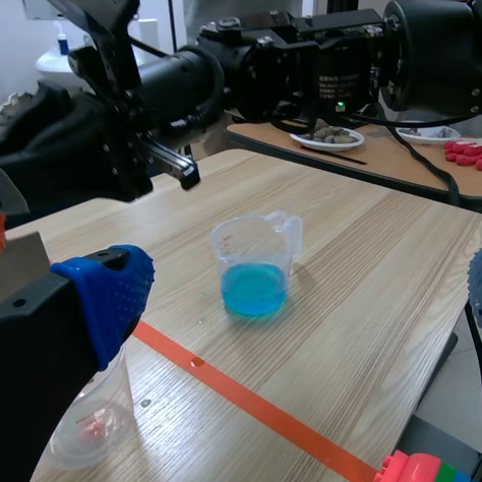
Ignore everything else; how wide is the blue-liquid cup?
8.4 centimetres
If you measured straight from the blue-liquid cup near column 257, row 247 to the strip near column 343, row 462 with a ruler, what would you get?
25.2 centimetres
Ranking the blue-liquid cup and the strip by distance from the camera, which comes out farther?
The blue-liquid cup
